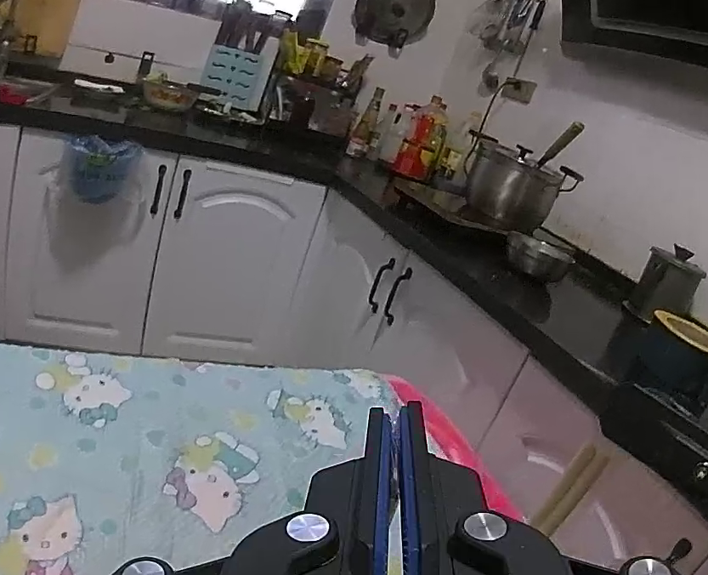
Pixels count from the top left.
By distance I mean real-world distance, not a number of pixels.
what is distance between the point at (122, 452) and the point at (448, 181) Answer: About 1.32 m, straight-line.
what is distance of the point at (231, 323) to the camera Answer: 1.46 m from the camera.
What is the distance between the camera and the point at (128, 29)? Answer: Roughly 1.46 m.
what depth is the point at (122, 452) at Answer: Roughly 0.46 m.
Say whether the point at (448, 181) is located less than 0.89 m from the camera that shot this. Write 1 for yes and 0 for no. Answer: 0
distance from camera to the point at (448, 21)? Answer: Close to 1.81 m.
